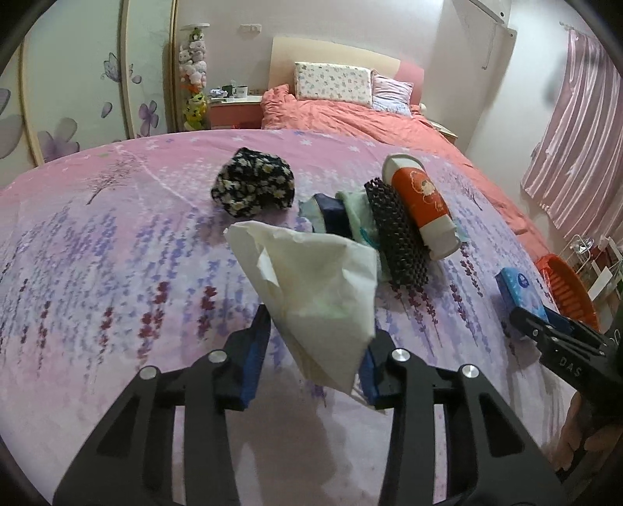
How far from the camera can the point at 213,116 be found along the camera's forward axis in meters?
1.576

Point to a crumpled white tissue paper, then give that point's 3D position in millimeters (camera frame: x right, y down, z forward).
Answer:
(319, 288), at (4, 14, 98)

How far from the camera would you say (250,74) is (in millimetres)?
1602

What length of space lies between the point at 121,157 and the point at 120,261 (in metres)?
0.251

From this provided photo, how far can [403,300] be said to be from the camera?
0.174m

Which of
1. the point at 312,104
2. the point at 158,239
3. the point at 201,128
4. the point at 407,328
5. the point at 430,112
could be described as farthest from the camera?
the point at 430,112

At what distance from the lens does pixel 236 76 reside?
1588 mm

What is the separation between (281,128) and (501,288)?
122.2 centimetres

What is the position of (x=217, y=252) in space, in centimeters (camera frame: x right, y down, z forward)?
(-7.3, -0.1, 18.0)

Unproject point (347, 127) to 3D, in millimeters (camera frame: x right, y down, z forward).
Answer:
(216, -741, 1255)

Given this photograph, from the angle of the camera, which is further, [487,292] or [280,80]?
[280,80]

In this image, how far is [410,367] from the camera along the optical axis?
2.73 inches

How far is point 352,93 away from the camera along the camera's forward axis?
1643mm

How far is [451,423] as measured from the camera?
0.054m

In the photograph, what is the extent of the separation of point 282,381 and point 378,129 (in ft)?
5.192

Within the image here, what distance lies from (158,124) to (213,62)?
722 millimetres

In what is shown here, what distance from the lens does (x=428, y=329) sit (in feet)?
0.518

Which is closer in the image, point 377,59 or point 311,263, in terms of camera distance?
point 311,263
